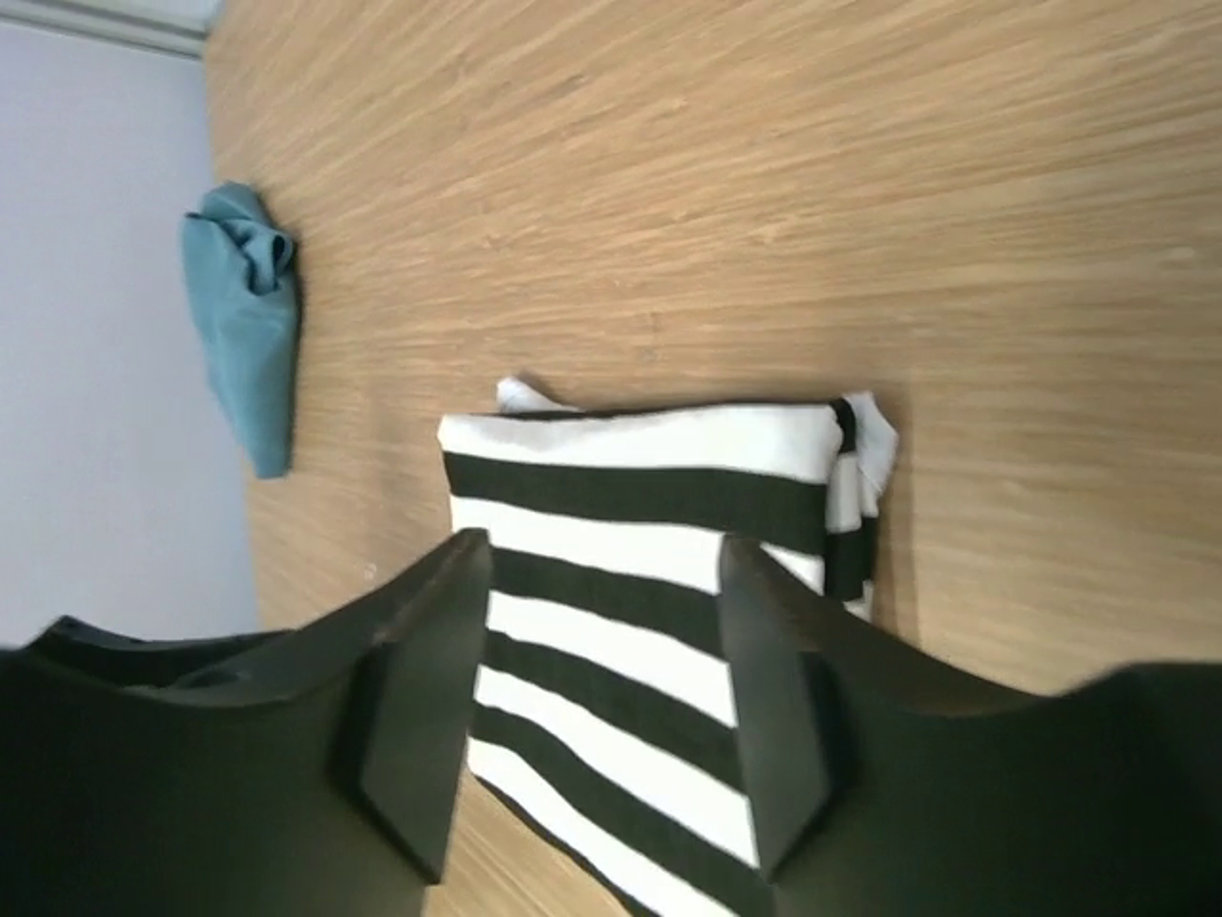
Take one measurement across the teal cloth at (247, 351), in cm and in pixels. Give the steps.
Physical span ~ 23.1 cm
Edges: (231, 183), (259, 476)
Apparent span = sqrt((259 - 231)**2 + (476 - 183)**2) = 294 px
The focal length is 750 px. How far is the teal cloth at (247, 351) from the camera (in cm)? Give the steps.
Distance from the camera = focal length * physical span / apparent span = 750 * 23.1 / 294 = 58.9 cm
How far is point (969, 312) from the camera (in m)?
0.176
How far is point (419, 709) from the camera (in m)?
0.105
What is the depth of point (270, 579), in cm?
71.1
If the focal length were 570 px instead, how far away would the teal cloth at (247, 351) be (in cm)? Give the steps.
Distance from the camera = focal length * physical span / apparent span = 570 * 23.1 / 294 = 44.8 cm
